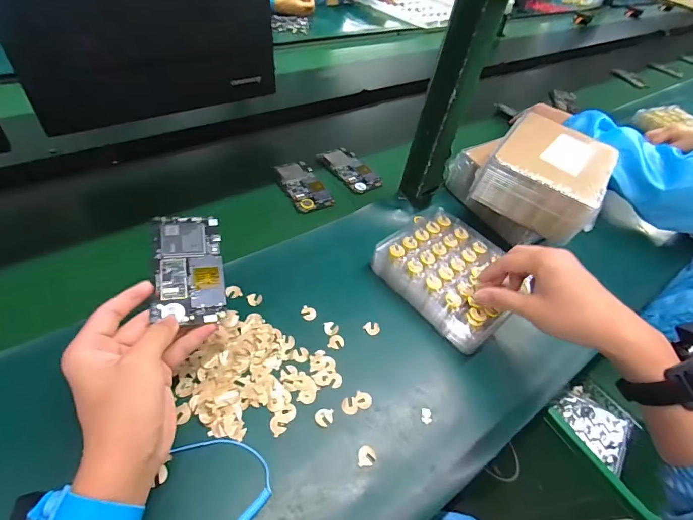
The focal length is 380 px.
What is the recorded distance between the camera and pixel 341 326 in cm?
46.2

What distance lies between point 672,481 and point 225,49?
2.633 ft

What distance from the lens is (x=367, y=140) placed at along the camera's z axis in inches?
81.23

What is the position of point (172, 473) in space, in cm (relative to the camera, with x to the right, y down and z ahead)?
(-15.5, 19.0, 33.7)

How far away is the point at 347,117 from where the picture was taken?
1.996 meters

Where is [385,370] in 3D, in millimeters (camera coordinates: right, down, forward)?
(44, 126, 434)

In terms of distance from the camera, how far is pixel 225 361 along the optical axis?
0.404 meters

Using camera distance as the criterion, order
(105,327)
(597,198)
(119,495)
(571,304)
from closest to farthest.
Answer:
(119,495), (105,327), (571,304), (597,198)

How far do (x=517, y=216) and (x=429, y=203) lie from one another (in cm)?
14.9

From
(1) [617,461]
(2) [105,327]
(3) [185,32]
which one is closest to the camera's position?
(2) [105,327]

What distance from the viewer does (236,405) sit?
1.246ft

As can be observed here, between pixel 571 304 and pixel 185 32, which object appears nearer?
pixel 571 304

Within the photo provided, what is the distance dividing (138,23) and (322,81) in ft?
2.261

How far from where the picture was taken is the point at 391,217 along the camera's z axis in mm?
597

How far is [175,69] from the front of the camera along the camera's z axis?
63.0 centimetres

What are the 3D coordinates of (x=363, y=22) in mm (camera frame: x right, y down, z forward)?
(69, -960, 1534)

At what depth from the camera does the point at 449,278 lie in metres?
0.479

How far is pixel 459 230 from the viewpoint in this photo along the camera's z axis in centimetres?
54.0

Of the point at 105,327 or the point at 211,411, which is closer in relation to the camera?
the point at 105,327

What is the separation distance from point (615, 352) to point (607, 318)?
0.030m

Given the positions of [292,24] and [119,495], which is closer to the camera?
[119,495]

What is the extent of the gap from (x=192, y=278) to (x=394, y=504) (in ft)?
0.941

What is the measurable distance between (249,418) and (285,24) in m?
1.164
